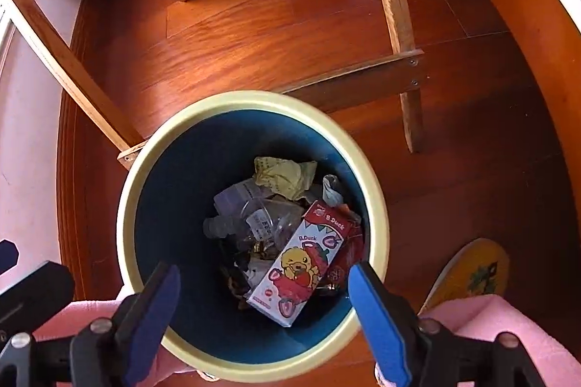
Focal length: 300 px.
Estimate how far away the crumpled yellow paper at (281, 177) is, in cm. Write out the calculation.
Actual span: about 7.2 cm
Endpoints: (253, 175), (312, 181)
Apparent span = sqrt((312 - 253)^2 + (181 - 175)^2) = 59 px
Distance = focal length * actual span / apparent span = 300 * 7.2 / 59 = 36.6 cm
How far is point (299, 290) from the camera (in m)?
0.290
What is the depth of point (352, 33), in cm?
47.0
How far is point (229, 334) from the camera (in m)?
0.276
